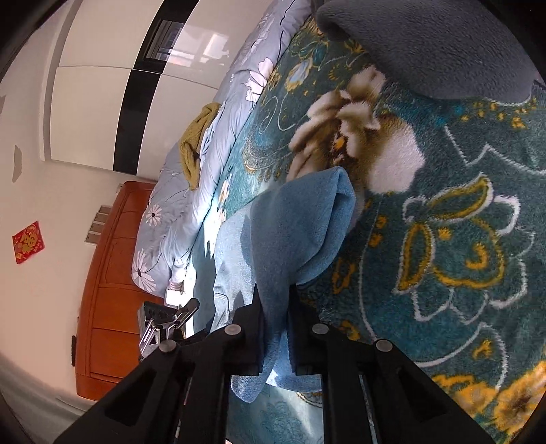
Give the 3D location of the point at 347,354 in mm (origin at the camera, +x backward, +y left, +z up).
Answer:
(-61, -26, -41)

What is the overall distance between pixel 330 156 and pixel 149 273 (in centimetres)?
99.8

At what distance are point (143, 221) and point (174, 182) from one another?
1.013 ft

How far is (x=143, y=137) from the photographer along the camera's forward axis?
1509mm

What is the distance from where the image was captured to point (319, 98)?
19.4 centimetres

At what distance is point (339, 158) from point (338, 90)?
0.09m

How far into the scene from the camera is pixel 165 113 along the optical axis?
4.624 ft

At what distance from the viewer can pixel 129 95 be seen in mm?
1170

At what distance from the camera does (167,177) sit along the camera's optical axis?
1213mm

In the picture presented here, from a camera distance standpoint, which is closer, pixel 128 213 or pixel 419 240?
pixel 419 240

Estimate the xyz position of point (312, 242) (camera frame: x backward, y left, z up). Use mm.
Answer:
(-119, -23, -4)

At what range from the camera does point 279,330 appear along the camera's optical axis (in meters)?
0.10

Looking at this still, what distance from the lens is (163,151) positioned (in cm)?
167.3

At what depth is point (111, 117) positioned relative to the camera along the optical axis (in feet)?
4.08

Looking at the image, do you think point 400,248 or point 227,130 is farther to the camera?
point 227,130

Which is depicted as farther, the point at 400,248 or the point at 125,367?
the point at 125,367

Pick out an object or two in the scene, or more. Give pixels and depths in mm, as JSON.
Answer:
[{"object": "mustard cloth", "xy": [196, 143], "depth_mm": 600}]

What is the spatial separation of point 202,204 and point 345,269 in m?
0.55
